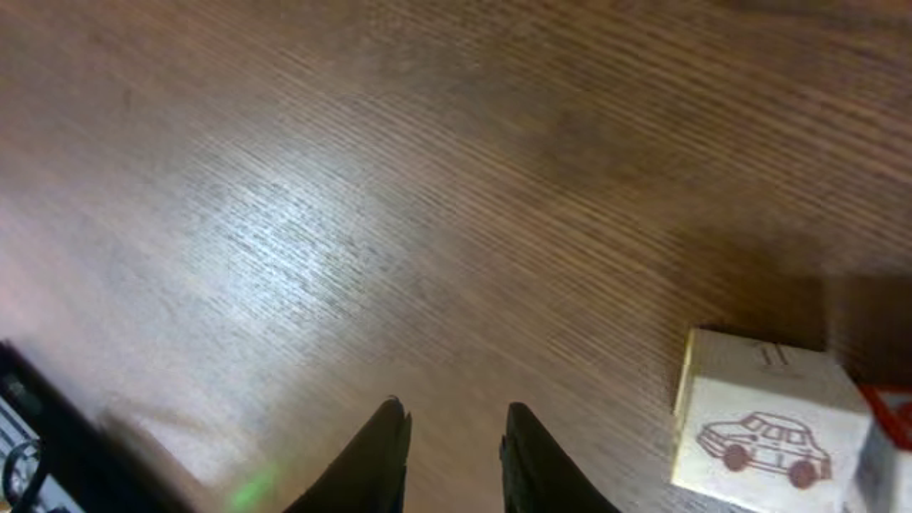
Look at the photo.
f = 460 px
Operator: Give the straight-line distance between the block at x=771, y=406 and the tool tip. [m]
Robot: 0.068
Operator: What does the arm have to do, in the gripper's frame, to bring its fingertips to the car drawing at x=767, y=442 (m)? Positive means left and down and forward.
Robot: -0.068, 0.006, 0.001
